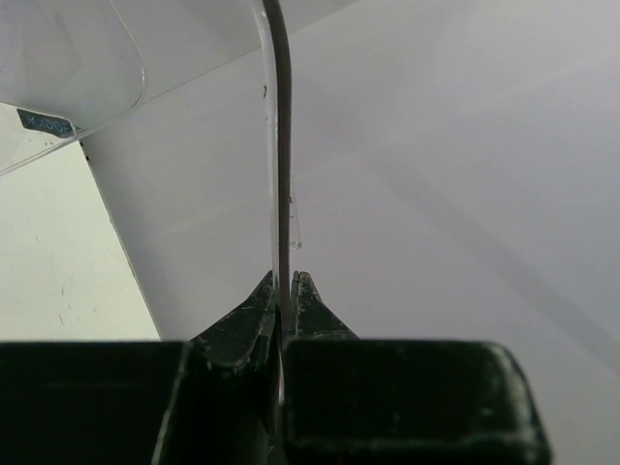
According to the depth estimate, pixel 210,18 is 54.9 cm from the camera.
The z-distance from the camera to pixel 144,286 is 74.2 cm.
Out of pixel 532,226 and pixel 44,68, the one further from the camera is pixel 532,226.
